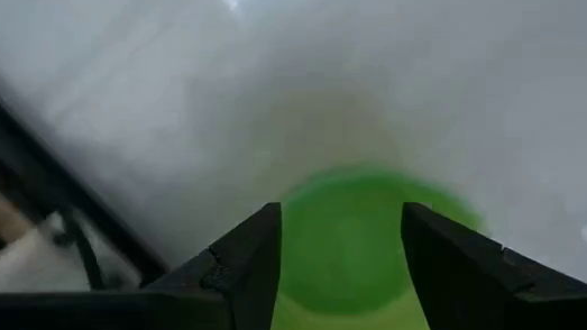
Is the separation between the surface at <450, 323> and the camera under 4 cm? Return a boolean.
False
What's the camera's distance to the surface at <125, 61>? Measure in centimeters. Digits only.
17.6
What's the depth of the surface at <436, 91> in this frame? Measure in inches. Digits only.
7.6
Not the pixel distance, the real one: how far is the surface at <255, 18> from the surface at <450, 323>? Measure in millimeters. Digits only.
152
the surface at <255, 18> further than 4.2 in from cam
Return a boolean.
True
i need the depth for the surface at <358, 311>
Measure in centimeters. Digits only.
21.2
